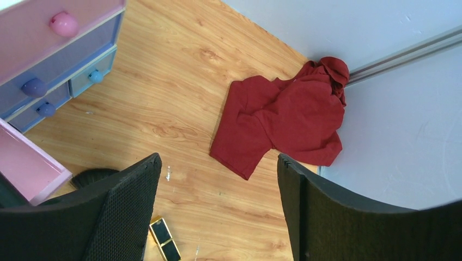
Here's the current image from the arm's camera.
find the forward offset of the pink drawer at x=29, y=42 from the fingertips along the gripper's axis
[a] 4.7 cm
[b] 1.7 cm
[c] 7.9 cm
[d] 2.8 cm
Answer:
c
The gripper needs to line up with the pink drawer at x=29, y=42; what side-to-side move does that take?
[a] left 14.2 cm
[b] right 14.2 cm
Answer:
a
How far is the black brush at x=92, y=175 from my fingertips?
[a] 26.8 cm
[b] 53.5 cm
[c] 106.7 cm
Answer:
a
